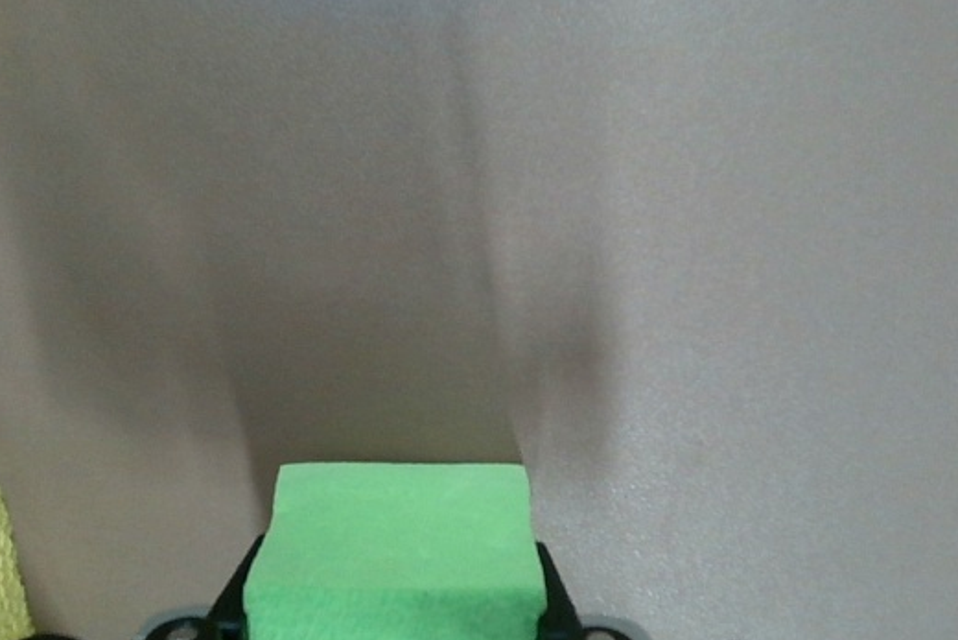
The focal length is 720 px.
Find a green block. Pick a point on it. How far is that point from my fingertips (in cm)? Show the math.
Where the fingertips would meet: pixel (403, 599), depth ≈ 16.4 cm
Green block: pixel (393, 600), depth ≈ 12.2 cm
Forward = object depth − fingertip depth = 12.2 − 16.4 = -4.2 cm
Right of the fingertips ≈ 0.1 cm
Down from the fingertips ≈ -1.6 cm
Distance = √(forward² + right² + down²) = √((-4.2)² + 0.1² + (-1.6)²) = 4.5 cm
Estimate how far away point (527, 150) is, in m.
0.165
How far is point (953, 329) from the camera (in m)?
0.165
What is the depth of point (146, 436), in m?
0.184
